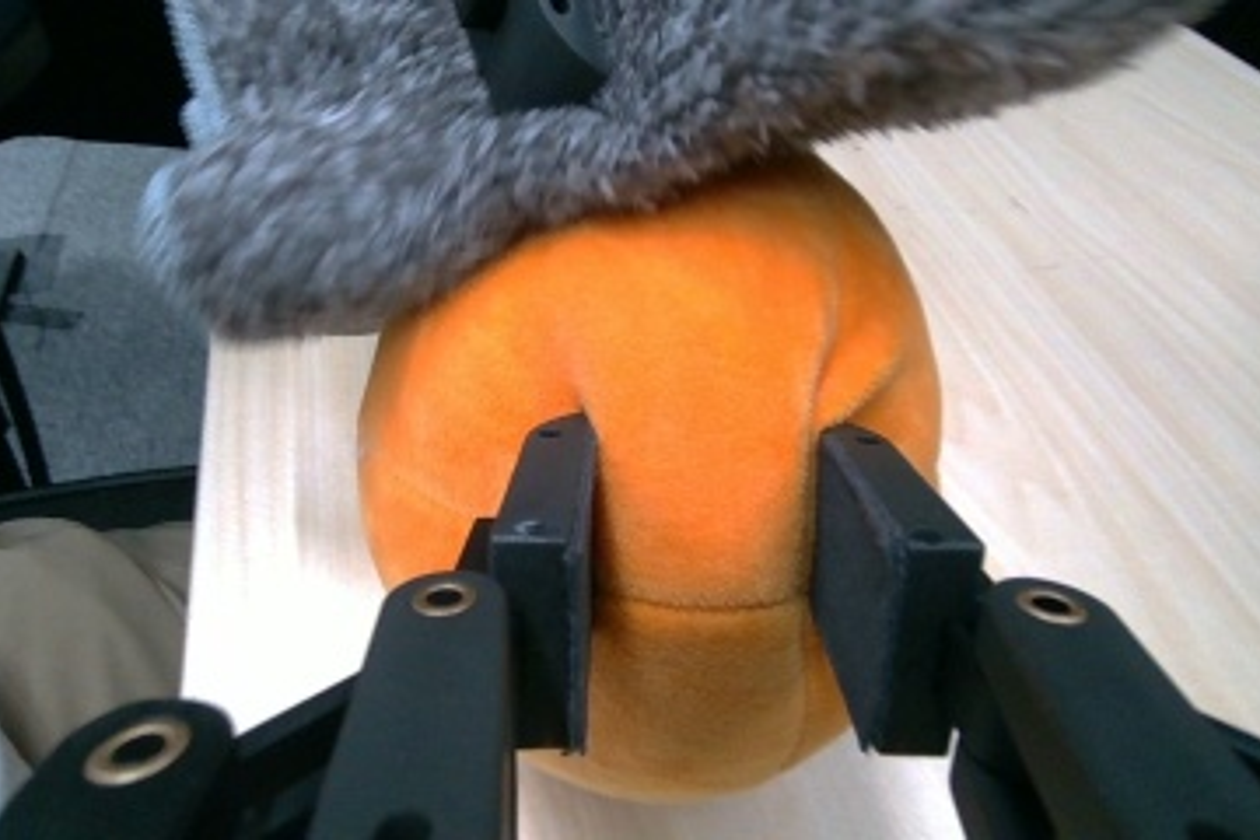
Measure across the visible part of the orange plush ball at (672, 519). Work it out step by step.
Actual size: about 7.6 cm
Edges: (583, 222), (752, 781)
Size in the image = sqrt((752 - 583)^2 + (781 - 222)^2) = 584 px
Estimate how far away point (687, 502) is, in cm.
8.9
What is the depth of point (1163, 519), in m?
0.242
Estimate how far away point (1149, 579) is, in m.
0.226
